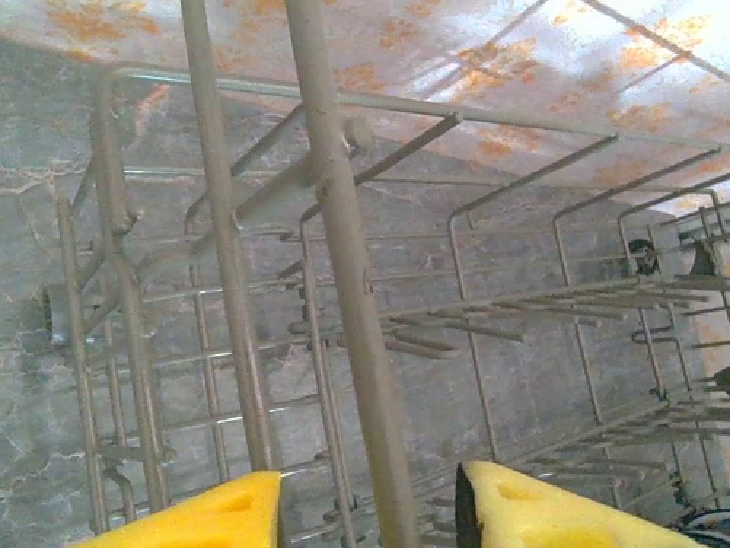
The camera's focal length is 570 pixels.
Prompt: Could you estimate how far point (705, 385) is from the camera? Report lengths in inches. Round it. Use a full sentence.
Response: The z-distance from the camera to point (705, 385) is 22 inches.

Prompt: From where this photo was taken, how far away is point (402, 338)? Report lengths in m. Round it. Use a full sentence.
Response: Relative to the camera, point (402, 338) sits at a depth of 0.37 metres.

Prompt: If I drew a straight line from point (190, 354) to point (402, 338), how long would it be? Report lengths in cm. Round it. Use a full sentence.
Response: The actual distance between point (190, 354) and point (402, 338) is close to 13 centimetres.

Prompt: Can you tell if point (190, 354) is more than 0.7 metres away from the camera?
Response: No

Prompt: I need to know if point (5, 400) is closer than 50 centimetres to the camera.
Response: Yes

